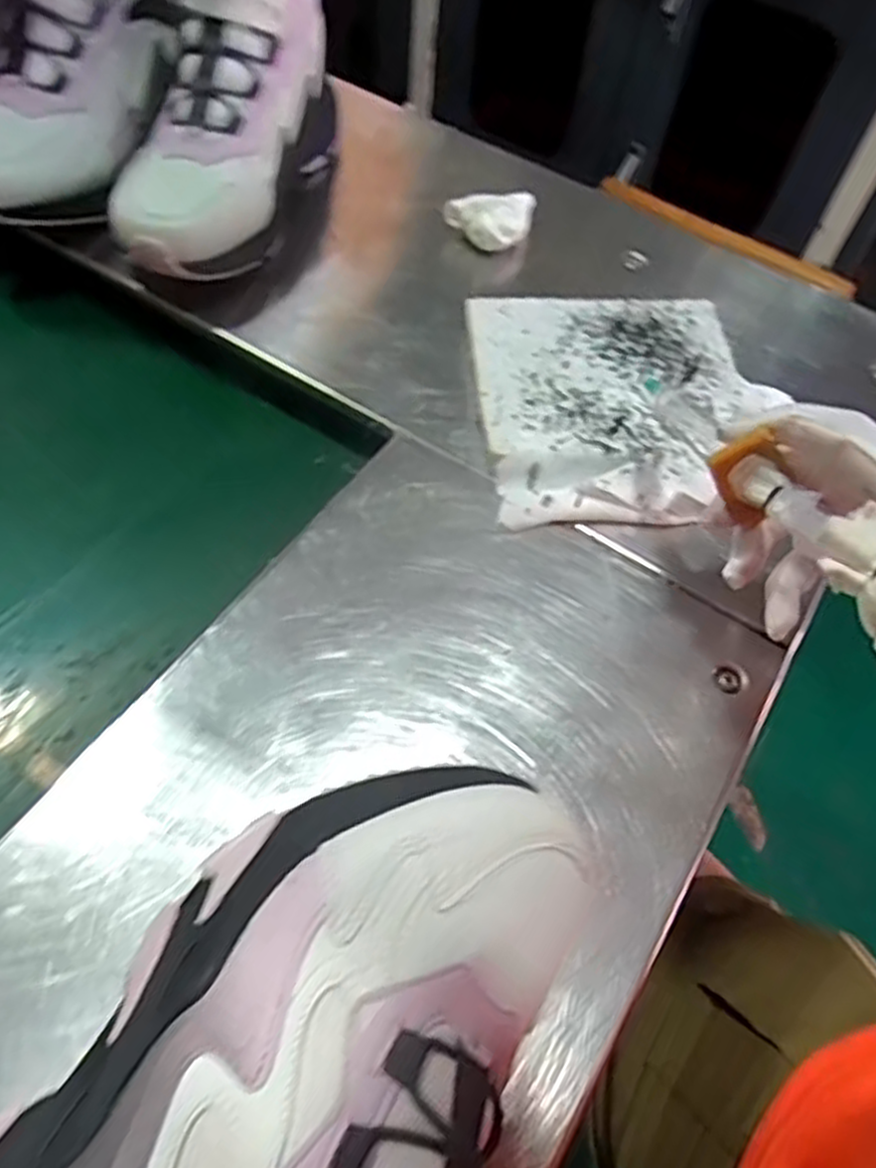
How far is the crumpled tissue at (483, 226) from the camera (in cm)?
54.5
